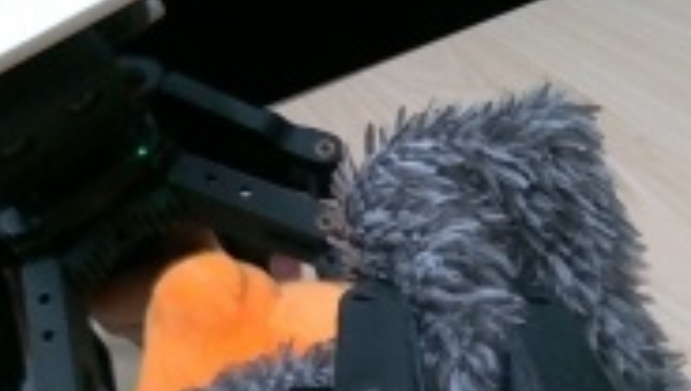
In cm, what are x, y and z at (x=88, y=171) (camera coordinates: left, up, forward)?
(6.6, 0.6, 21.4)

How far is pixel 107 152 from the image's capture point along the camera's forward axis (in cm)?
21.6

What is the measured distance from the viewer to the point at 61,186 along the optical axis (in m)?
0.212

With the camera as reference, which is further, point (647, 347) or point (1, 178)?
point (1, 178)

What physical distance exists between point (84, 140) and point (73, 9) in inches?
1.74

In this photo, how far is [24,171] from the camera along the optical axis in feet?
0.679

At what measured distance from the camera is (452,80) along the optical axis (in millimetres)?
520

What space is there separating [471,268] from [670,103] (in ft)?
1.181

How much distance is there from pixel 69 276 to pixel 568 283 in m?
0.143

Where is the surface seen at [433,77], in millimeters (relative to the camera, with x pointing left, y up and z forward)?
(-57, 75, 533)

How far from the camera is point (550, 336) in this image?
0.085 m

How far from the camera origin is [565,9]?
565mm

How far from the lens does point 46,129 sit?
20.3cm

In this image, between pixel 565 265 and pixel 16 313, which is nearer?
pixel 565 265

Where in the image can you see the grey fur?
[490, 186]

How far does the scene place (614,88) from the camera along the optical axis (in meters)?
0.449

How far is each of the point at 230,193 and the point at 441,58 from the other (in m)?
0.372

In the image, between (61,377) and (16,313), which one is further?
(16,313)
